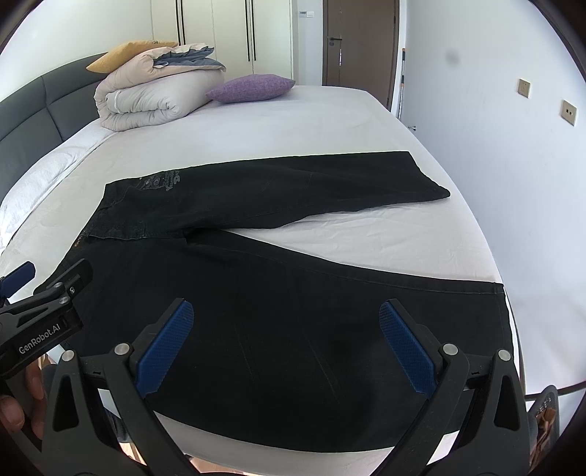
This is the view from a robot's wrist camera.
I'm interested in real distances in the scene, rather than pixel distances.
distance between the spot at pixel 159,117 and the spot at pixel 362,137:
39 in.
depth of the spot at pixel 321,363:
9 in.
measured depth of the spot at pixel 159,117:
35 in.
